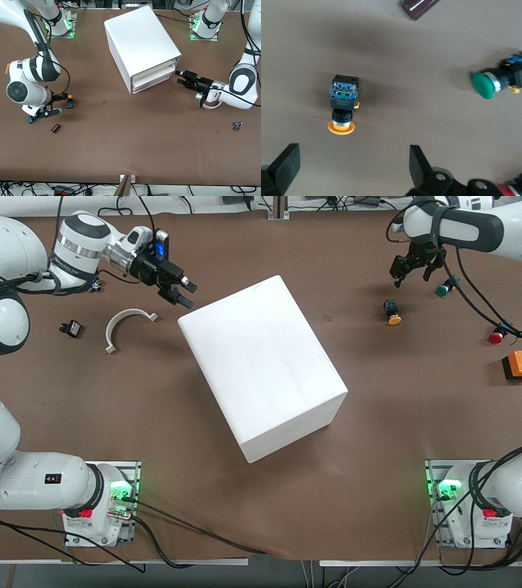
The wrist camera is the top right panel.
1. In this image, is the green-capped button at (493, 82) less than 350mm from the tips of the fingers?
yes
